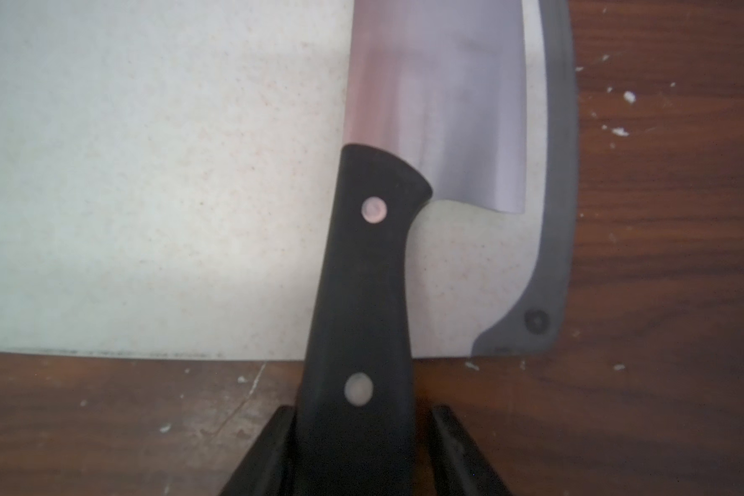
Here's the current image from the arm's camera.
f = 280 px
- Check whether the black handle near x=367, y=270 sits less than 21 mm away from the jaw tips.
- No
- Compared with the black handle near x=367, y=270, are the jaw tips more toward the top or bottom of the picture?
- Bottom
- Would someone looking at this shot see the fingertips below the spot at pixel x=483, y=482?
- No
